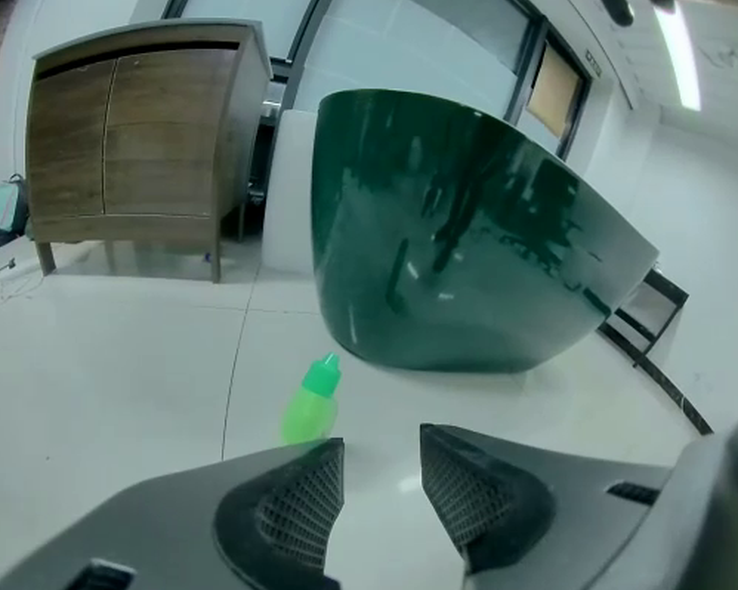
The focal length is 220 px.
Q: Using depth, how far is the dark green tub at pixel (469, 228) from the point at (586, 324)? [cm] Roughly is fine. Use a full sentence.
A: The vector from the dark green tub at pixel (469, 228) to the point at (586, 324) has a length of 58 centimeters.
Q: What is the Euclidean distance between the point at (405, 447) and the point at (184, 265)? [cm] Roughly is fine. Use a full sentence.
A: The distance from the point at (405, 447) to the point at (184, 265) is 90 centimeters.
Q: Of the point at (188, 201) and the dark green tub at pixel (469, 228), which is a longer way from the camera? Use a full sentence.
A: Out of the point at (188, 201) and the dark green tub at pixel (469, 228), the one further from the camera is the point at (188, 201).
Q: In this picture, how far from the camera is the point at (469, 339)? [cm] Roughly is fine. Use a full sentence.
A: From the viewpoint of this photo, the point at (469, 339) is 46 centimeters away.
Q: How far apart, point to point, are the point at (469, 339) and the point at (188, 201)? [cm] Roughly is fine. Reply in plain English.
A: Straight-line distance, the point at (469, 339) to the point at (188, 201): 80 centimeters.
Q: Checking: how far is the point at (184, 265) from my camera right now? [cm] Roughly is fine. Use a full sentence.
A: The point at (184, 265) appears at a camera distance of 69 centimeters.
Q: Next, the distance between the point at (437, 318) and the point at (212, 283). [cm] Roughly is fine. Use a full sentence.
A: In the real scene, the point at (437, 318) and the point at (212, 283) are separated by 68 centimeters, point to point.
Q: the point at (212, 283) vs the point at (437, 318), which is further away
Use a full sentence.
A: Of the point at (212, 283) and the point at (437, 318), the camera is farther from the point at (212, 283).
